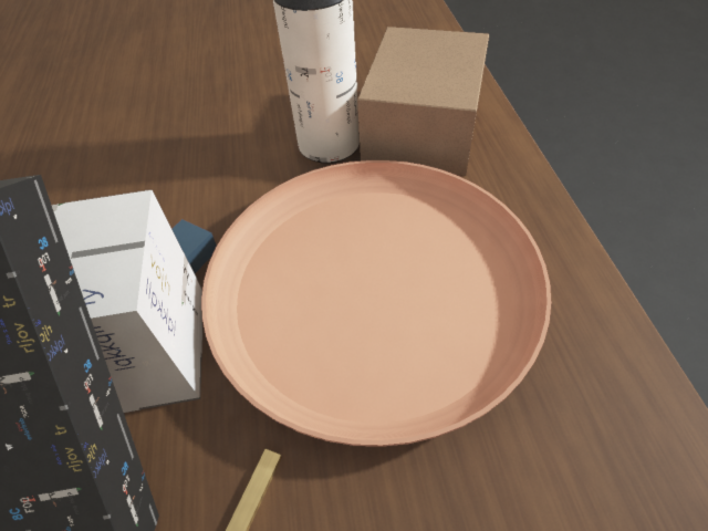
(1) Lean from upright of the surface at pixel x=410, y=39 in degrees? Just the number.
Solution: 90
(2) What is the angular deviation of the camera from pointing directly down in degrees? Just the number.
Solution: 38
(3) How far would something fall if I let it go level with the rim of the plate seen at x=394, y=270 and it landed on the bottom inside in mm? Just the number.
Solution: 17
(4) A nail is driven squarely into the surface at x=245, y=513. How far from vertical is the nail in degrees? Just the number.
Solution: 1
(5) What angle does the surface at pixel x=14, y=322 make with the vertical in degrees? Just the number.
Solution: 32
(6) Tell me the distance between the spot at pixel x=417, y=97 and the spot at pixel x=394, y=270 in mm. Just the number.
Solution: 130
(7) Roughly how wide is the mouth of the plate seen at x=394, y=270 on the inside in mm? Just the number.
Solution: 215
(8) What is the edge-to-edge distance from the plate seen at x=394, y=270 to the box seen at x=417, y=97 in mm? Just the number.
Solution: 17
